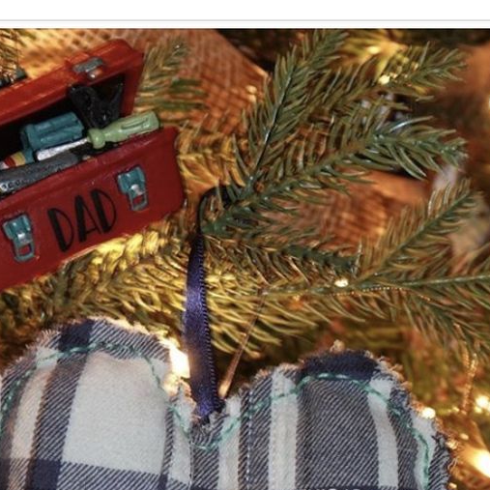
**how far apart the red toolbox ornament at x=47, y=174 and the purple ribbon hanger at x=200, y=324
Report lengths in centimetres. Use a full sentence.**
The straight-line distance between the red toolbox ornament at x=47, y=174 and the purple ribbon hanger at x=200, y=324 is 5.8 cm.

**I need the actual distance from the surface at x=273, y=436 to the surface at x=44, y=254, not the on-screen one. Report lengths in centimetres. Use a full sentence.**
The real-world distance between the surface at x=273, y=436 and the surface at x=44, y=254 is approximately 7.8 cm.

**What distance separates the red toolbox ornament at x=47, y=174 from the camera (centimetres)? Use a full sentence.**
The picture puts the red toolbox ornament at x=47, y=174 at a depth of 42.6 cm.

